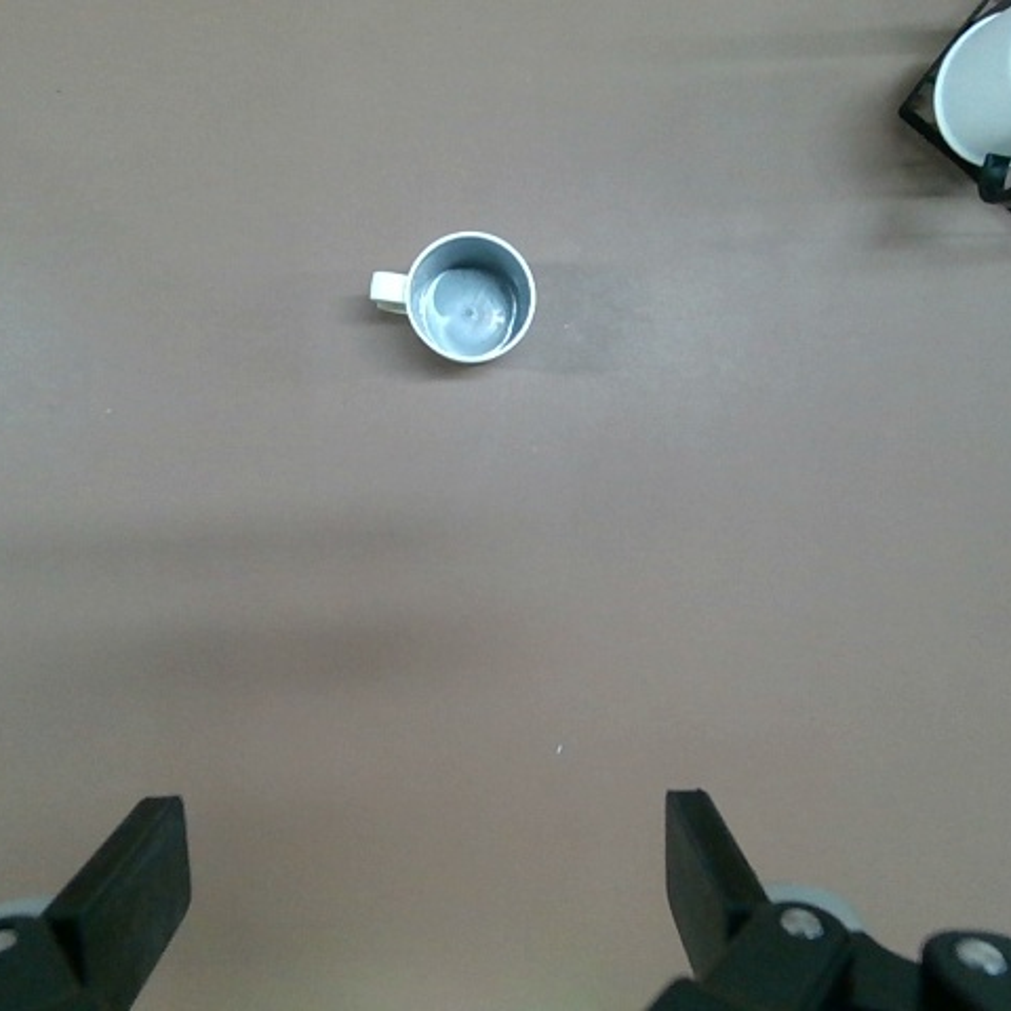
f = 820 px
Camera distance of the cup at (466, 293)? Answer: 59.9 centimetres.
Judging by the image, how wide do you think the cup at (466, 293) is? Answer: 9.1 centimetres.
